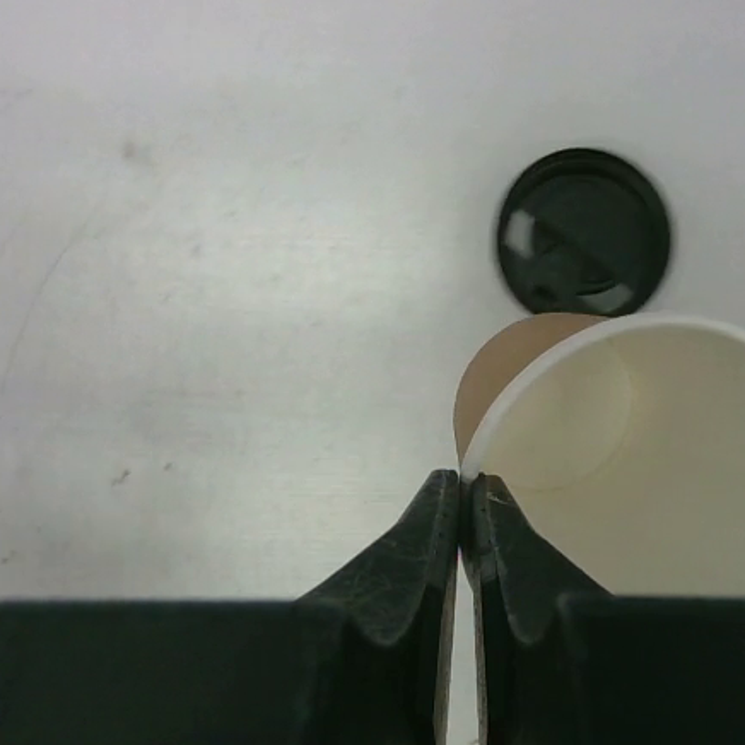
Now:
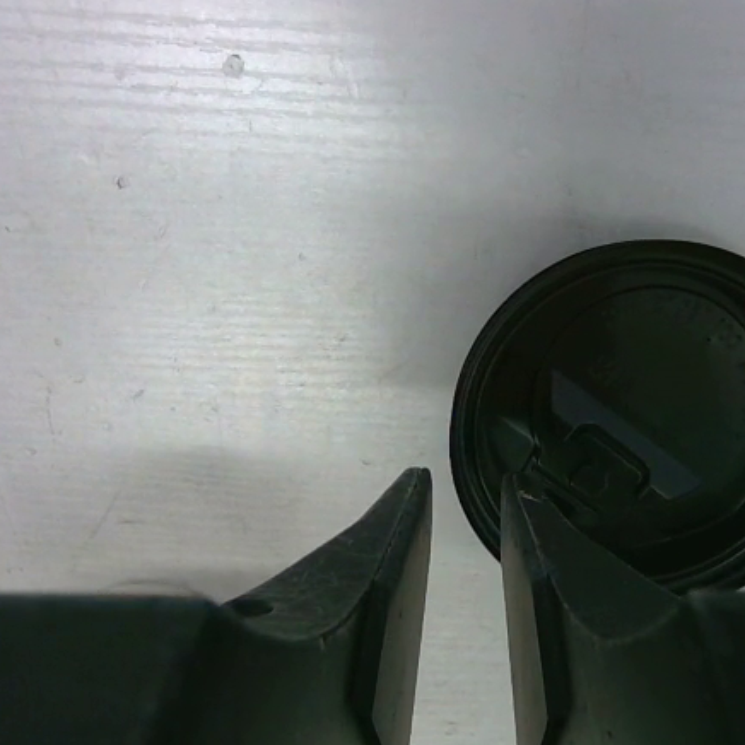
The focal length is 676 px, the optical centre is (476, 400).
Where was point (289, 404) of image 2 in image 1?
[409, 252]
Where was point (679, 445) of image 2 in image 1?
[601, 252]
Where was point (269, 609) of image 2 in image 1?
on the gripper
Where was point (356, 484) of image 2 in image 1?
[440, 299]
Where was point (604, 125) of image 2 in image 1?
[553, 117]
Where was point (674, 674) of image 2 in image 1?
on the gripper
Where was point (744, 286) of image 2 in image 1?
[619, 172]
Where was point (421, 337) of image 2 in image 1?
[475, 216]
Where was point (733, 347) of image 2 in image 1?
[620, 204]
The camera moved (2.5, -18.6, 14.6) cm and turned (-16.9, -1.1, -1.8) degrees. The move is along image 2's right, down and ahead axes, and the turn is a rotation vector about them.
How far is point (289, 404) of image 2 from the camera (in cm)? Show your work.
Same point in image 1: (409, 252)
Lens distortion: small
With the camera's turn undone = (409, 252) rotated by (16.9, 1.1, 1.8) degrees = (424, 20)
Parallax in y = 20 - 404 = -384 px
Pixels from centre = 20 - 400 = -380 px
Depth = (focal length × move down - pixels from centre × move ahead) / parallax = (676 × (-18.6) - (-380) × 14.6) / (-384) = (-12573.6 - (-5548)) / (-384) = -7025.6 / (-384) = 18.3 cm
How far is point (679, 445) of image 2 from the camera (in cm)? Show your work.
Same point in image 1: (601, 252)
Lens distortion: small
With the camera's turn undone = (601, 252) rotated by (16.9, 1.1, 1.8) degrees = (639, 25)
Parallax in y = 25 - 445 = -420 px
Pixels from centre = 25 - 400 = -375 px
Depth = (focal length × move down - pixels from centre × move ahead) / parallax = (676 × (-18.6) - (-375) × 14.6) / (-420) = (-12573.6 - (-5475)) / (-420) = -7098.6 / (-420) = 16.9 cm
